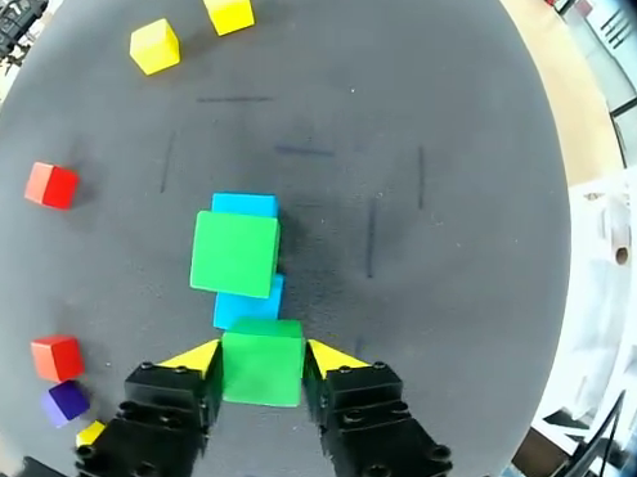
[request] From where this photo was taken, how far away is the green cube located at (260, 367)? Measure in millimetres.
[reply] Approximately 90 millimetres.
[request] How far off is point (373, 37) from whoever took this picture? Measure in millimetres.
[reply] Approximately 166 millimetres.
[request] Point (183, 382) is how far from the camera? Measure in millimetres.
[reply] Approximately 61 millimetres.
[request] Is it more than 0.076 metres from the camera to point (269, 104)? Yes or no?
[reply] Yes.
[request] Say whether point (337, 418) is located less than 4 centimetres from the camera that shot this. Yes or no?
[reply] No.
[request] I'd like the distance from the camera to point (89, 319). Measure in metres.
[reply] Approximately 0.137 metres.
